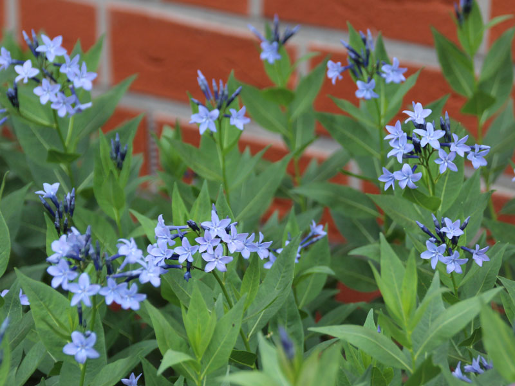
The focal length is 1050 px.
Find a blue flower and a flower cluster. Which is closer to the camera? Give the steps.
Blue flower: at (82, 347), depth ≈ 66.1 cm
Flower cluster: at (426, 148), depth ≈ 76.0 cm
Compare the depths: 66.1 < 76.0
Closer: blue flower
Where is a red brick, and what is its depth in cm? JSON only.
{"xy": [179, 54], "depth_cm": 127.5}
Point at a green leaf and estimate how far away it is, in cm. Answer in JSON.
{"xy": [368, 344], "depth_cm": 66.4}
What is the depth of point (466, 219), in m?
0.77
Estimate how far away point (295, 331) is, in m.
0.76
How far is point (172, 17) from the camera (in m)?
1.27
